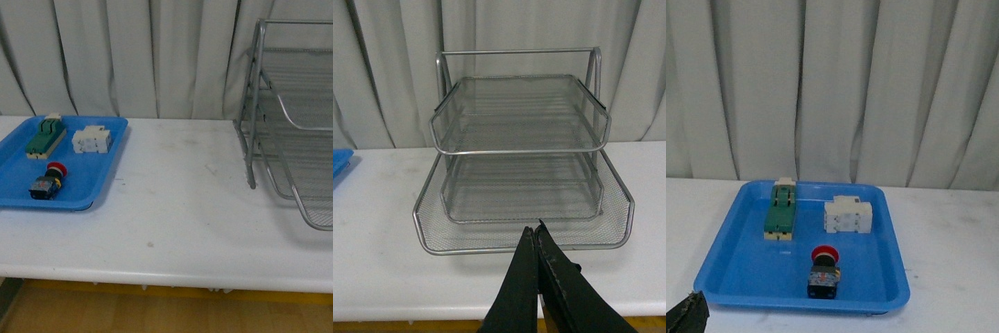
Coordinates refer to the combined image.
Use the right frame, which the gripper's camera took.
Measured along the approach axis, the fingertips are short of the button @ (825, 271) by 0.297 metres.
